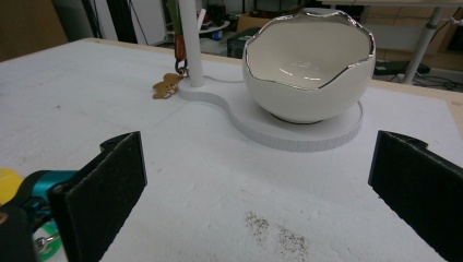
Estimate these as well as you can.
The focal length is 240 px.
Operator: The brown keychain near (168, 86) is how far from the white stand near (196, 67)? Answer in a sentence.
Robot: The estimated distance from the brown keychain near (168, 86) to the white stand near (196, 67) is 5.6 cm.
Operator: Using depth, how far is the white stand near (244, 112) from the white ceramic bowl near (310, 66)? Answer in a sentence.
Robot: The segment joining the white stand near (244, 112) and the white ceramic bowl near (310, 66) has a length of 10.4 cm.
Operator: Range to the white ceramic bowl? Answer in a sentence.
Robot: Relative to the camera, the white ceramic bowl sits at a depth of 29.8 cm.
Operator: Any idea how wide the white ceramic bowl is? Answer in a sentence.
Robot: The real width of the white ceramic bowl is roughly 12.6 cm.
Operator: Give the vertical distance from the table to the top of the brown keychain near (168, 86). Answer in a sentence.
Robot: The top of the brown keychain near (168, 86) is 7.8 cm above the table.
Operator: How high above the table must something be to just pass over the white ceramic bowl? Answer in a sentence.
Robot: Measured up from the table, the highest point of the white ceramic bowl is at 11.3 cm.
